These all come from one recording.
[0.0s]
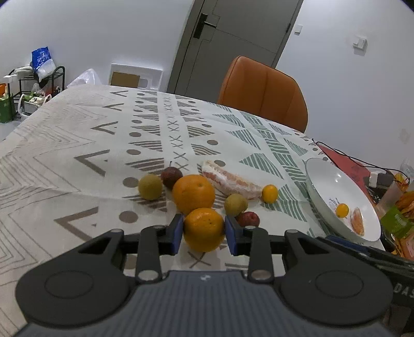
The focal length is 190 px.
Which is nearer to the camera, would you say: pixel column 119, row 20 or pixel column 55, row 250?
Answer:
pixel column 55, row 250
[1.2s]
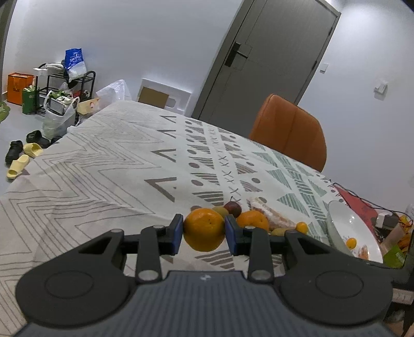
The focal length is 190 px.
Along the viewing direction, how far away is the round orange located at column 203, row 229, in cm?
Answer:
12.7
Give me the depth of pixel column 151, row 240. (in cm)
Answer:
8.5
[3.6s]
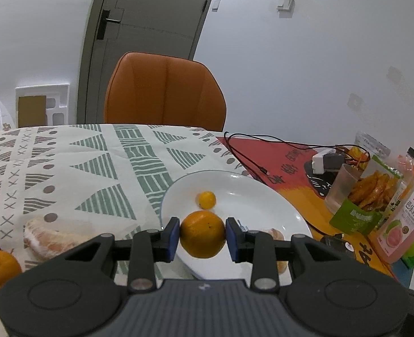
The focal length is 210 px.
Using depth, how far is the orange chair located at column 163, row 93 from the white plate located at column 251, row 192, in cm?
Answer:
53.5
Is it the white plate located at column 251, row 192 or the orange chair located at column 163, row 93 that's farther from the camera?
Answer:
orange chair
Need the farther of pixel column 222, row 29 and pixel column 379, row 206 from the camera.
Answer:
pixel column 222, row 29
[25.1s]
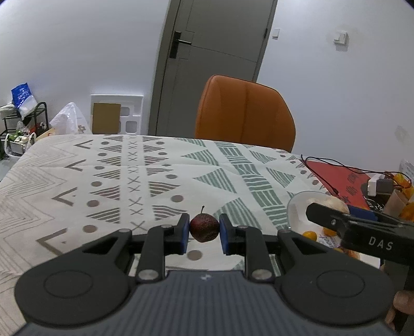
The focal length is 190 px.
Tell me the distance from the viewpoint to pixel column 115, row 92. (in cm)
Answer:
132.6
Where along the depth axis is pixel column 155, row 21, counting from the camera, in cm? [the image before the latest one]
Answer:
121.5
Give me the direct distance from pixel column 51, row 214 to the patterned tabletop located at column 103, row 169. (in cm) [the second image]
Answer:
9.4
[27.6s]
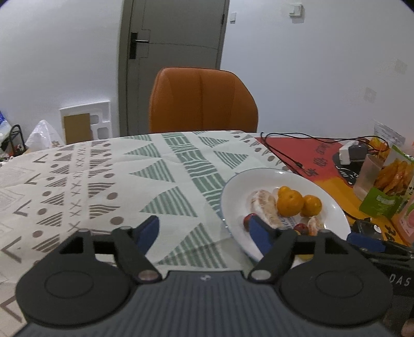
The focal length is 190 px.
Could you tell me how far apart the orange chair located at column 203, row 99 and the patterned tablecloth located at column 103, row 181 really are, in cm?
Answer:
55.6
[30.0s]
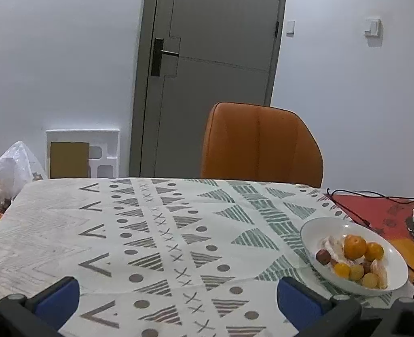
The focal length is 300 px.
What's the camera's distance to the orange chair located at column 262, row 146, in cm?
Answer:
98.6
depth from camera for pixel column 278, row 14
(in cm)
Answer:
172.2
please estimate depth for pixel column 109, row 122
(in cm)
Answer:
167.2
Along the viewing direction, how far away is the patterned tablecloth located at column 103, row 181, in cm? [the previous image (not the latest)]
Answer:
27.4
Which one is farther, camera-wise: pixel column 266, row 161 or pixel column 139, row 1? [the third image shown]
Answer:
pixel column 139, row 1
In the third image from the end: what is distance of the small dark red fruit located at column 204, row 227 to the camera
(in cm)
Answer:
12.4
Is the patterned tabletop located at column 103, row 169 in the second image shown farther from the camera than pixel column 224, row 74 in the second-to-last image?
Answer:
no
